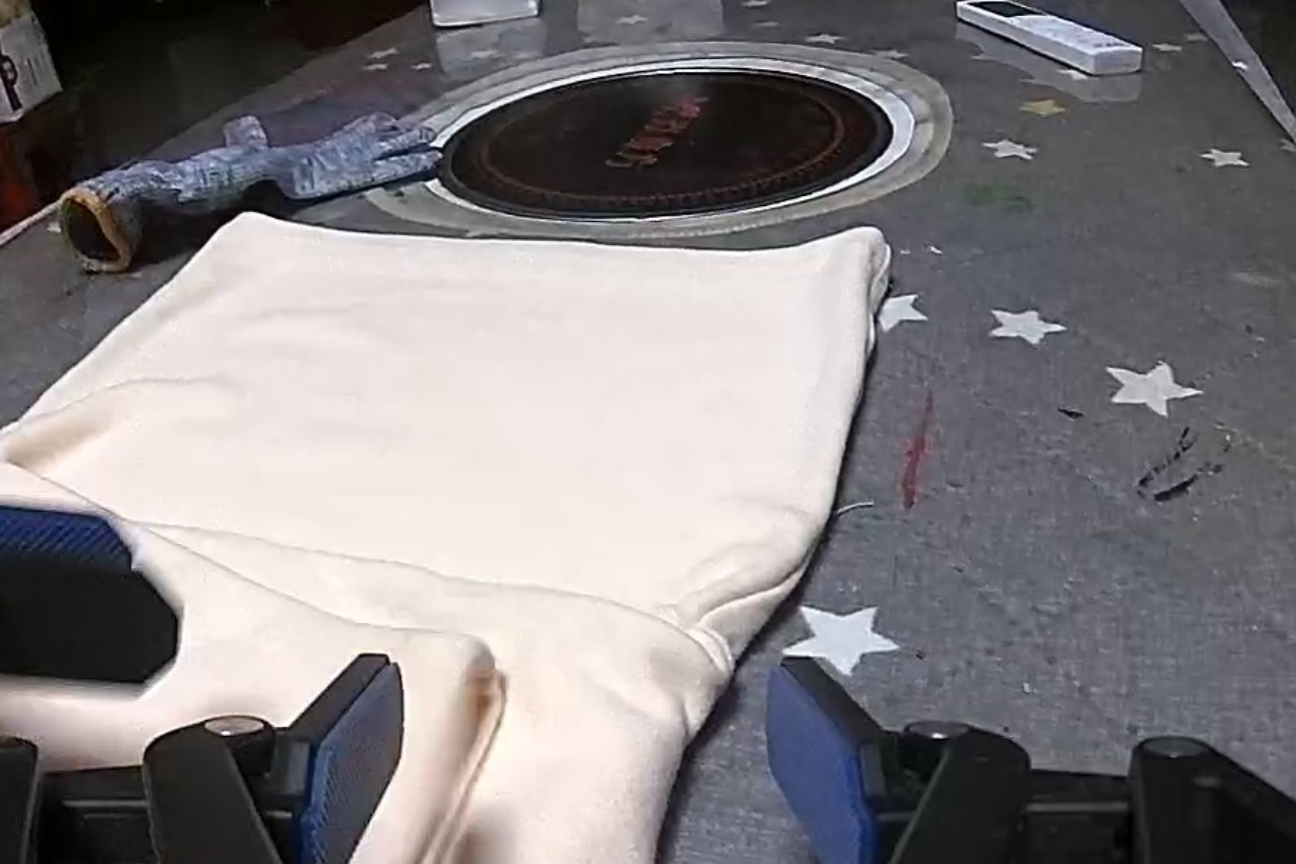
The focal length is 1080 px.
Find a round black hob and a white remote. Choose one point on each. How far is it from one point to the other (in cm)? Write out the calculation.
Round black hob: pixel (625, 146), depth ≈ 53.8 cm
White remote: pixel (1051, 35), depth ≈ 59.4 cm
Difference in the image plane ≈ 28.8 cm
Depth difference = 59.4 - 53.8 = 5.6 cm
Distance = √(difference in the image plane² + depth difference²) = √(28.8² + 5.6²) = 29.3 cm
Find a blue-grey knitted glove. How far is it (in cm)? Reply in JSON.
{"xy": [377, 152], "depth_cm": 54.4}
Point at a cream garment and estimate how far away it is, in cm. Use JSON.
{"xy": [537, 470], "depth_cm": 29.5}
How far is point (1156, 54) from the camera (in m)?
0.606
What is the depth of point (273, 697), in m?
0.228
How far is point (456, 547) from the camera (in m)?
0.271
